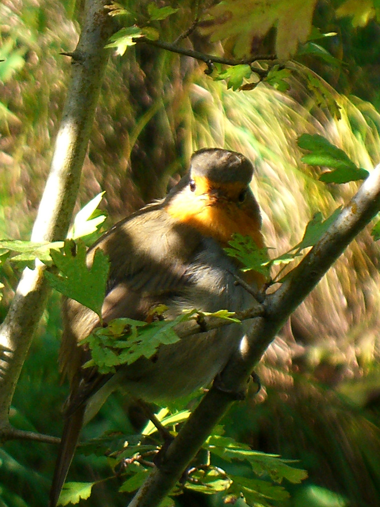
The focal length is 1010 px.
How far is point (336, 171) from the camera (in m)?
0.330
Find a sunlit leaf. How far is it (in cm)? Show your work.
Location: (130, 340)
Endpoints: (85, 363), (194, 312)
Span in pixels = √((194 − 85)² + (363 − 312)²) = 120 px
Real span ≈ 3.7 cm
Depth = focal length × real span / span in pixels = 1010 × 3.7 / 120 = 31.1 cm
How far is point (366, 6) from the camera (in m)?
0.263
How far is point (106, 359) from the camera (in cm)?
31.0
